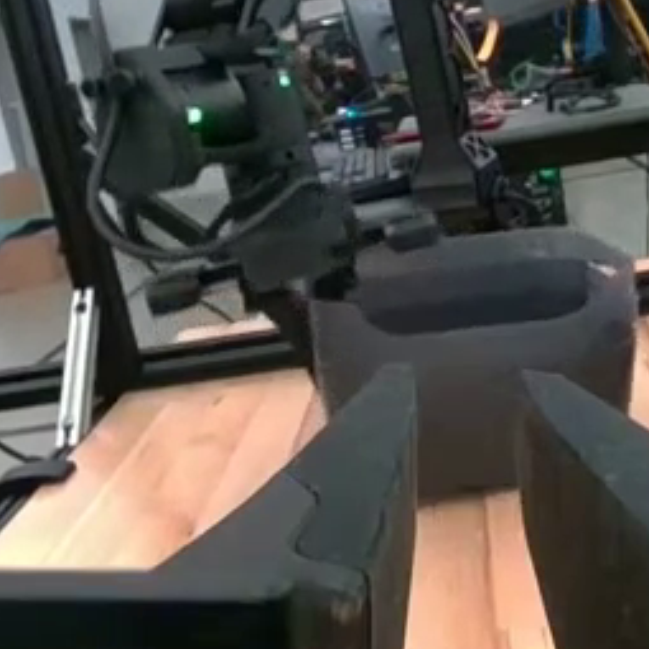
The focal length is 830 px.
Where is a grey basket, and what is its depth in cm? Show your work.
Position in the image: (484, 309)
Edge pixels: (320, 384), (636, 344)
Size in the image = √((636 − 320)² + (384 − 344)²) = 319 px
Actual size ≈ 19.0 cm
Depth = focal length × actual size ÷ size in the image = 830 × 19.0 ÷ 319 = 49.4 cm
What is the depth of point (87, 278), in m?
0.79
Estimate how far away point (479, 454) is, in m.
0.49
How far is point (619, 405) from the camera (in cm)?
51.0
